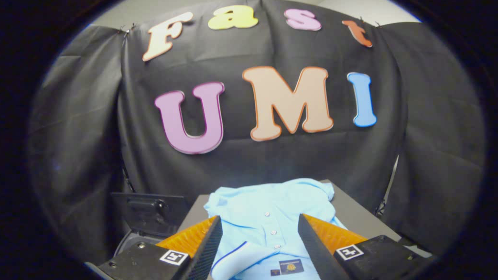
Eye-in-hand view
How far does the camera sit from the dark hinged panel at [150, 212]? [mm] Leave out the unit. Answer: 380
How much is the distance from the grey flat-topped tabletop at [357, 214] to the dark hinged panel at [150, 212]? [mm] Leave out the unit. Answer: 563
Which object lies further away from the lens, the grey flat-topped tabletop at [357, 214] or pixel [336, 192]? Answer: pixel [336, 192]
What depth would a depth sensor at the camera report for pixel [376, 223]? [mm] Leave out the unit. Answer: 157
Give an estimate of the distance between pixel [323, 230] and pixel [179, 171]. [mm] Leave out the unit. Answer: 659
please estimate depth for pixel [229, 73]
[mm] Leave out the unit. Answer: 521
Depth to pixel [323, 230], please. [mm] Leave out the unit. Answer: 92
